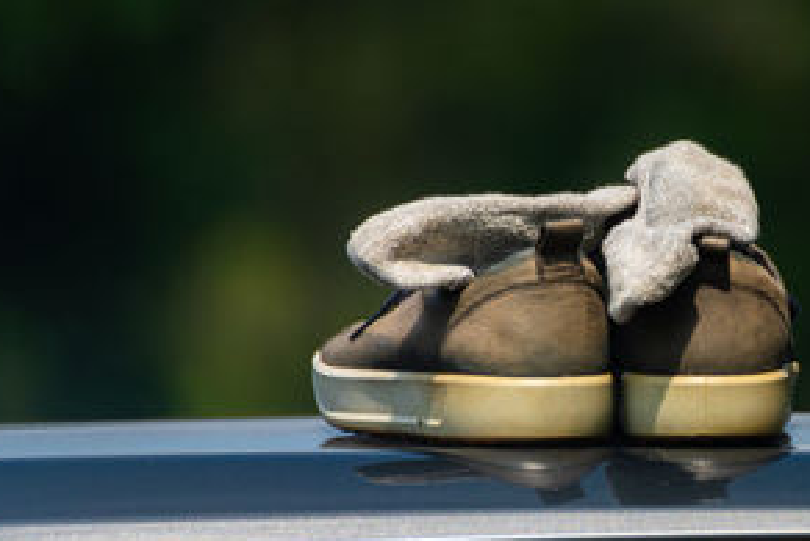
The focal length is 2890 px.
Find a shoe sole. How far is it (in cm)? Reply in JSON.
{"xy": [464, 403], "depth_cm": 126.8}
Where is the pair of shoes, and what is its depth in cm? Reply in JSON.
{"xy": [572, 353], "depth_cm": 126.5}
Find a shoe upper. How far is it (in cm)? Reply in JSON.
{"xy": [495, 320], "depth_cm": 127.5}
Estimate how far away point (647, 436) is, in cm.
126.0
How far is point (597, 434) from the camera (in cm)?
126.1
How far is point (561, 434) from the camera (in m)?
1.25
